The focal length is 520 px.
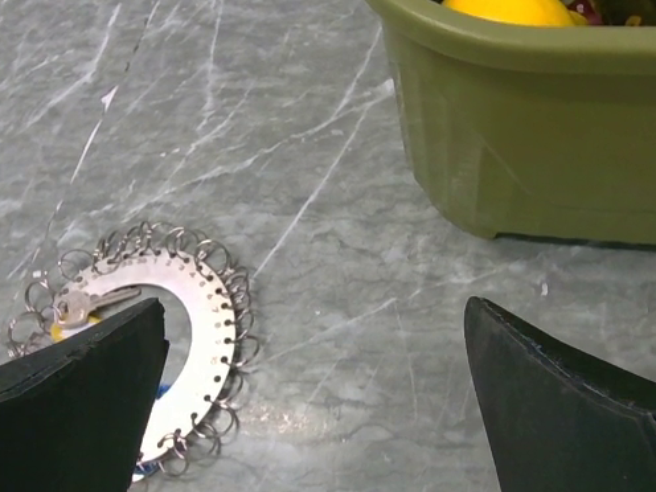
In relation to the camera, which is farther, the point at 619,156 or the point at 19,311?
the point at 19,311

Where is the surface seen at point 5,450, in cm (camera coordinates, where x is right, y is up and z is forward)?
(-4.8, -3.1, 7.8)

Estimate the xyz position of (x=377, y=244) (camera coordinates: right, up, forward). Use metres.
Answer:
(0.031, 0.001, 0.323)

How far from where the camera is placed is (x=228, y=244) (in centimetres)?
34.2

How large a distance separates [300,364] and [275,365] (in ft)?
0.048

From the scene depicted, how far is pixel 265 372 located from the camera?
11.67 inches

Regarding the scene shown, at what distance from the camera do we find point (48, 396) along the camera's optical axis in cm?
8.9

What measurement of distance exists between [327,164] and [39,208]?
21.9 cm

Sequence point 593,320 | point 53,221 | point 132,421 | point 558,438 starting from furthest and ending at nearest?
point 53,221 → point 593,320 → point 132,421 → point 558,438

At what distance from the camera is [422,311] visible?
0.297 m

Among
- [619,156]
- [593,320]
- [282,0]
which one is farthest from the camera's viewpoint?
[282,0]

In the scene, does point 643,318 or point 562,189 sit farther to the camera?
point 643,318

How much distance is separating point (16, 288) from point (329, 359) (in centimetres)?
22.7

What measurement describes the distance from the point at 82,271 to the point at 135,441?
256 mm

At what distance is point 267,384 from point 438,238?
0.133m

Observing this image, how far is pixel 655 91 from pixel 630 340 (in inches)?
6.09

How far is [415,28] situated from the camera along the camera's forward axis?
0.172 m

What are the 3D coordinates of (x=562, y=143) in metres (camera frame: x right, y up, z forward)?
(0.092, 0.040, 0.201)

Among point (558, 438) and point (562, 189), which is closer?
point (558, 438)

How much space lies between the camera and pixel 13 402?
0.080 metres

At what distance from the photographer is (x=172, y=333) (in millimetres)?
319

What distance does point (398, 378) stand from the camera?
11.08 inches

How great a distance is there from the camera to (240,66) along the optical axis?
42.2 cm
